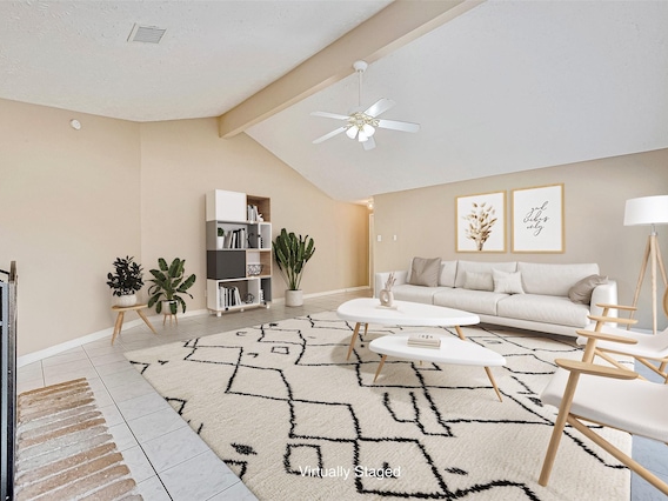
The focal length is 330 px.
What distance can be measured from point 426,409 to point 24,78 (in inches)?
165

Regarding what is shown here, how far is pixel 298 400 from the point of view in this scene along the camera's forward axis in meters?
2.25

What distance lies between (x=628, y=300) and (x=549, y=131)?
2326mm

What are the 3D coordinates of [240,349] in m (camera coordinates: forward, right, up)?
(3.40, -0.94, -1.01)

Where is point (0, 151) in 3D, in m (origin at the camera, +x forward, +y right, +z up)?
(3.23, -3.10, 0.93)

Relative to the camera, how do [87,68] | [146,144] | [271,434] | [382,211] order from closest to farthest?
1. [271,434]
2. [87,68]
3. [146,144]
4. [382,211]

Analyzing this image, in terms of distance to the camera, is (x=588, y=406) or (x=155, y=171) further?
(x=155, y=171)

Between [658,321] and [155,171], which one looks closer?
[658,321]

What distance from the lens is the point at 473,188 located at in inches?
209

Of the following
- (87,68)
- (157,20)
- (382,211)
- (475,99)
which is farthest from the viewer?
(382,211)

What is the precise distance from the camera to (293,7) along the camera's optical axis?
8.54ft

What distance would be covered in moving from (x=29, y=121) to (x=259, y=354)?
326 centimetres

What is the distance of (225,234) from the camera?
5396 millimetres

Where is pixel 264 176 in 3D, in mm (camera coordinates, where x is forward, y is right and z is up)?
(6211, -1289, 1370)

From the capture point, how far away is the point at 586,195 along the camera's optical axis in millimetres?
4216

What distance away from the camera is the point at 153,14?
2423mm

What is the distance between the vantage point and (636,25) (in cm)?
246

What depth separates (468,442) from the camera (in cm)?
172

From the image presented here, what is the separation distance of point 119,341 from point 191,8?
3421mm

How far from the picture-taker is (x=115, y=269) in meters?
4.16

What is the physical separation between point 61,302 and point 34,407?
1.73 metres

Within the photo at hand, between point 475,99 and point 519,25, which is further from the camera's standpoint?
point 475,99

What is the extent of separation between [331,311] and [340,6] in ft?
13.3
